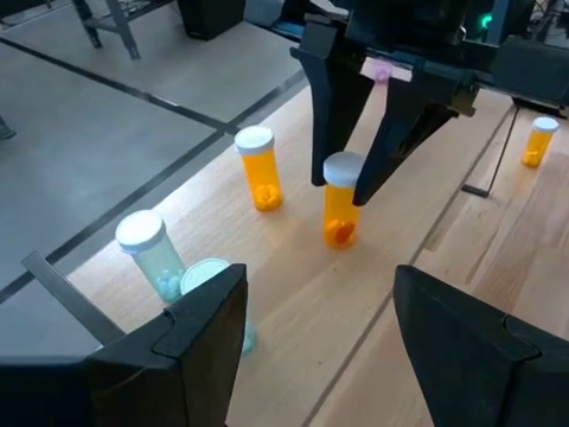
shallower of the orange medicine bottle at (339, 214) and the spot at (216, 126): The orange medicine bottle at (339, 214).
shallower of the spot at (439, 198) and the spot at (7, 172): The spot at (439, 198).
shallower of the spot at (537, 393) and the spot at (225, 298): The spot at (537, 393).
